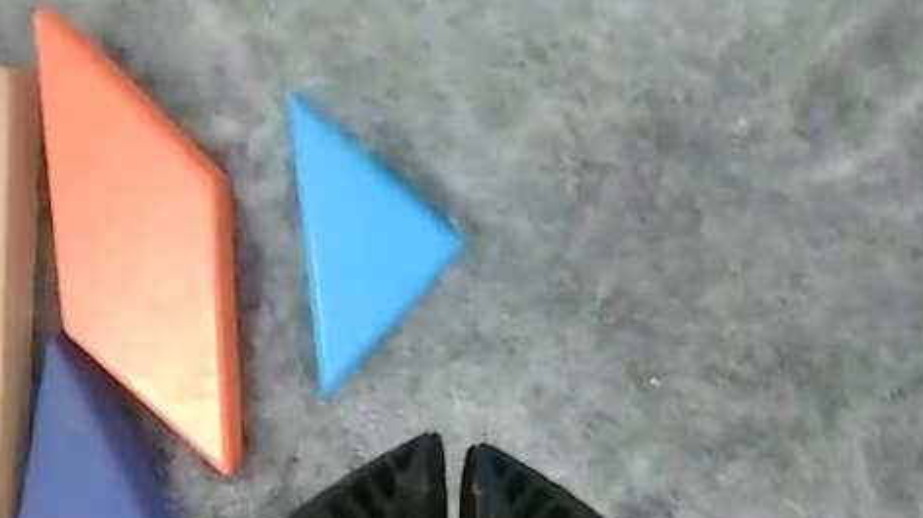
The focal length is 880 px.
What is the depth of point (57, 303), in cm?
14.5
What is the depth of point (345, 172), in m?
0.132
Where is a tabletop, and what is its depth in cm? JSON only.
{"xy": [810, 151], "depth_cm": 13.9}
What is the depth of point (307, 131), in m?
0.131
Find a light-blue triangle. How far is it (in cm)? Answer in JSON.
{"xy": [362, 239], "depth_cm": 13.4}
